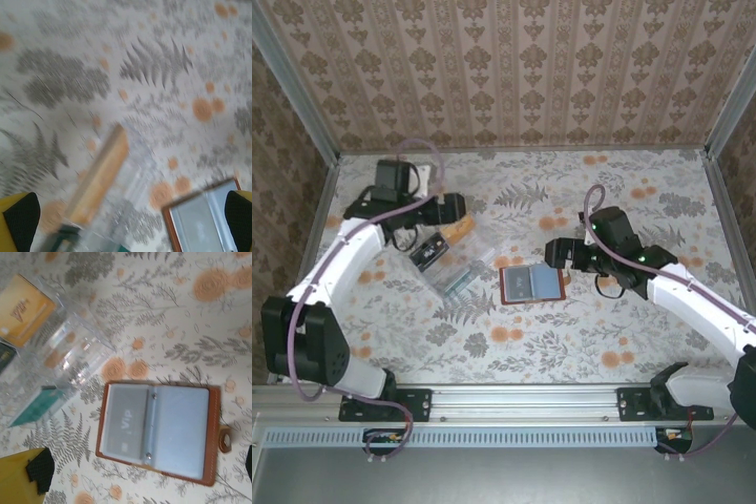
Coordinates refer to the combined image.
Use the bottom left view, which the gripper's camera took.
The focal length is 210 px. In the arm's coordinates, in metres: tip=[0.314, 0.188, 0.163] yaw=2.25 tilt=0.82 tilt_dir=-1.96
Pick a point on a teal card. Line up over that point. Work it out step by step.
Teal card: at (39, 407)
Spot straight below the gripper: (211, 440)
Error right in the picture ≈ -0.249 m
Error up in the picture ≈ 0.050 m
Picture right, in the arm's axes = (cos(yaw), sin(yaw)) = (cos(2.25), sin(2.25)) = (-0.628, 0.778)
Picture up, in the arm's axes = (-sin(yaw), cos(yaw)) = (-0.778, -0.628)
Move = error right × picture right + error up × picture up = -0.249 × (-0.628, 0.778) + 0.050 × (-0.778, -0.628) = (0.117, -0.225) m
New position = tip + move = (0.314, 0.188) + (0.117, -0.225) = (0.431, -0.037) m
Length of the move = √(0.117² + (-0.225)²) = 0.254 m
Lined up before moving (within 0.02 m)? 0.254 ≥ 0.02, so no
